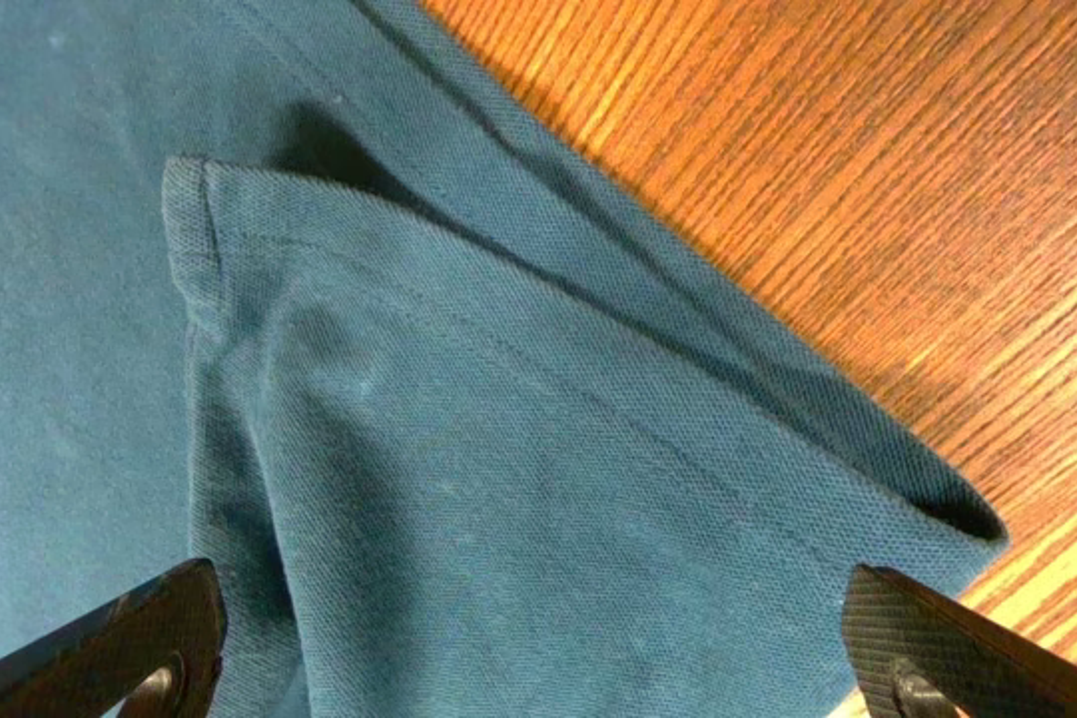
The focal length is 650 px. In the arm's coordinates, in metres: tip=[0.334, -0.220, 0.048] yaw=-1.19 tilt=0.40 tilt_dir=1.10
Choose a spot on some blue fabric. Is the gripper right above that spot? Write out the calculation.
Blue fabric: pixel (547, 481)
Spot straight below the gripper: (616, 477)
Offset right in the picture ~ -0.016 m
Offset up in the picture ~ -0.002 m
Picture right, in the arm's axes = (cos(yaw), sin(yaw)) = (cos(-1.19), sin(-1.19)) = (0.372, -0.928)
Picture up, in the arm's axes = (-sin(yaw), cos(yaw)) = (0.928, 0.372)
Move = offset right * picture right + offset up * picture up = -0.016 * (0.372, -0.928) + (-0.002) * (0.928, 0.372) = (-0.008, 0.014) m
Goal = tip + move = (0.334, -0.220) + (-0.008, 0.014) = (0.326, -0.206) m
Length of the move = sqrt((-0.008)**2 + 0.014**2) = 0.016 m
Lined up (within 0.02 m)? 0.016 < 0.02, so yes
